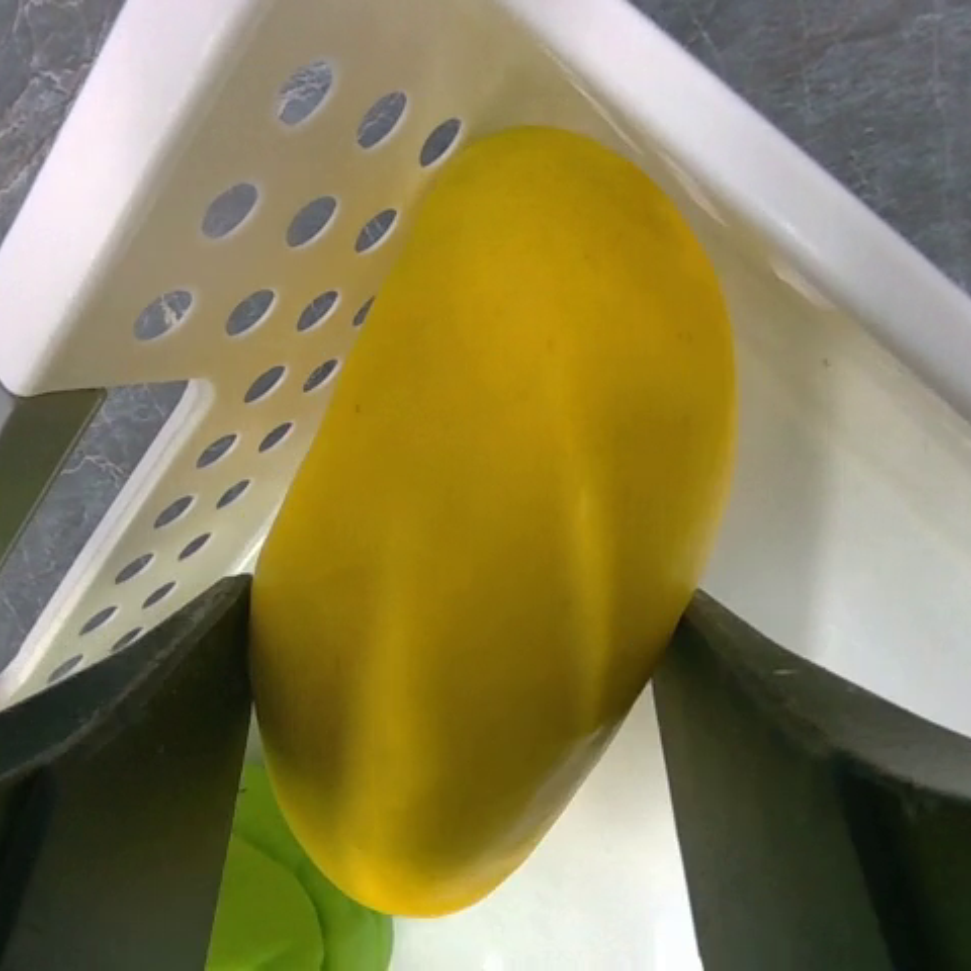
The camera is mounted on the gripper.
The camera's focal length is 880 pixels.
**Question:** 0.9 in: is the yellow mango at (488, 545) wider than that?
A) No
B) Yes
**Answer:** B) Yes

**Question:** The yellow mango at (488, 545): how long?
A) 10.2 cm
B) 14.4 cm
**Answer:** A) 10.2 cm

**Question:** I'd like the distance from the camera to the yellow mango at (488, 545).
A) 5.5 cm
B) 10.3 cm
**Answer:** B) 10.3 cm

